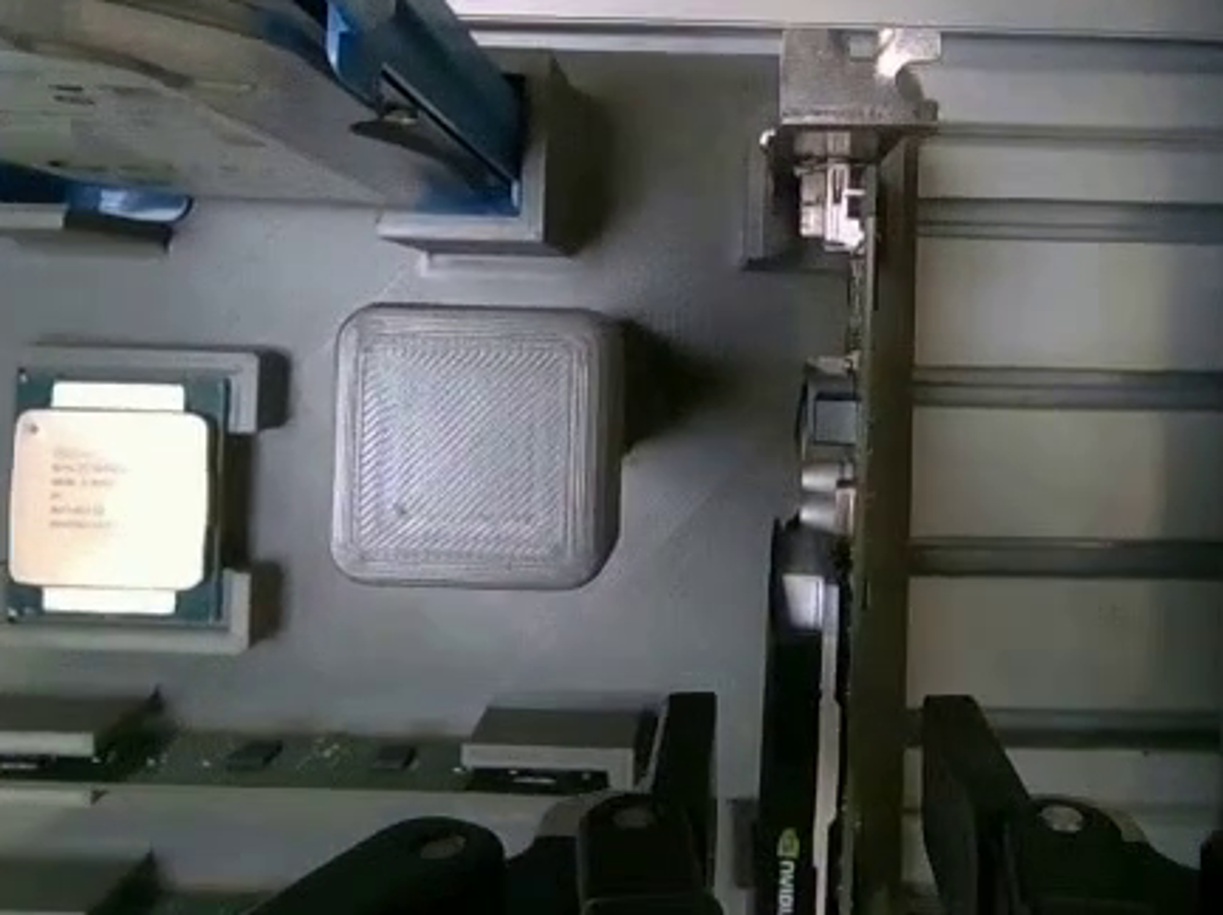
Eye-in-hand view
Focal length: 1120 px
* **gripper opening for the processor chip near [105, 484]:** 4.2 centimetres.
